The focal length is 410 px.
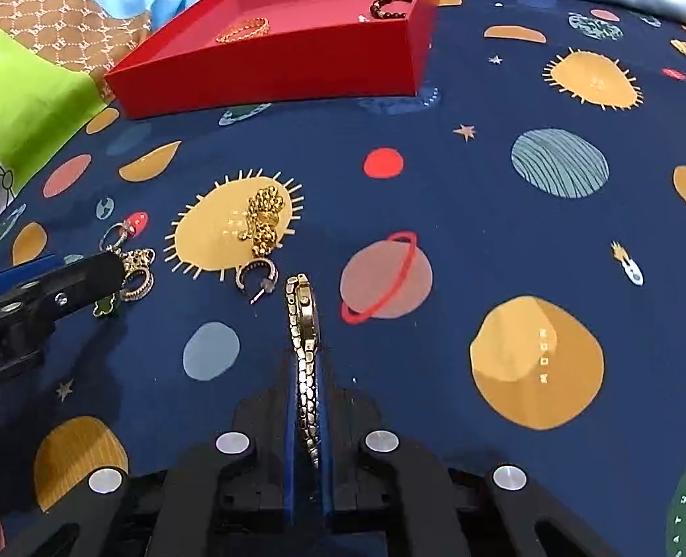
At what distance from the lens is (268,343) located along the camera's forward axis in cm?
14.9

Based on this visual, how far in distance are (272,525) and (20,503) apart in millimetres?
148

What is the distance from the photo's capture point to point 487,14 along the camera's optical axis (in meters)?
0.287

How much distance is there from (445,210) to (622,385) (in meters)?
0.101

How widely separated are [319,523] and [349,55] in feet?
0.734

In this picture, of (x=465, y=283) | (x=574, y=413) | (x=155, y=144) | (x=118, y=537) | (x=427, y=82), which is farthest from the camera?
(x=155, y=144)

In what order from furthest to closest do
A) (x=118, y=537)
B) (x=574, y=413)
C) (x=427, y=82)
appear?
1. (x=427, y=82)
2. (x=574, y=413)
3. (x=118, y=537)

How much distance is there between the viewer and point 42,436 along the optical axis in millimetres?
137

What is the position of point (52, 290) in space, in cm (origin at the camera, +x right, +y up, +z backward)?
(-10.3, -0.5, -12.0)

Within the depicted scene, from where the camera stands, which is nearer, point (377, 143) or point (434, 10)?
point (377, 143)

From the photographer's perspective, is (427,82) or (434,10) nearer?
(427,82)

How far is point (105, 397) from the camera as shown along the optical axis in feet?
0.478

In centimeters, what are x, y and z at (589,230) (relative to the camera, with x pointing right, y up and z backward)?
(10.3, 1.9, -14.8)

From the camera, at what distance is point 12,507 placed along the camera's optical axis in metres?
0.116

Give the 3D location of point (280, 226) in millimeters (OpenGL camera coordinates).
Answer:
(-28, 24, -184)

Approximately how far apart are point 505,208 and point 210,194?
14.8 centimetres

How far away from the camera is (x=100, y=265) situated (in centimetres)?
14.7

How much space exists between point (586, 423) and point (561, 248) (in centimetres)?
7.0

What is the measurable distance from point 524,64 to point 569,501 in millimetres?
250

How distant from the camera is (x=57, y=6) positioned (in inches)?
12.45

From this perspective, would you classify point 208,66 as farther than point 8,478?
Yes

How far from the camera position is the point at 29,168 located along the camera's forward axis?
0.295 m

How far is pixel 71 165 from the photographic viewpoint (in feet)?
0.905
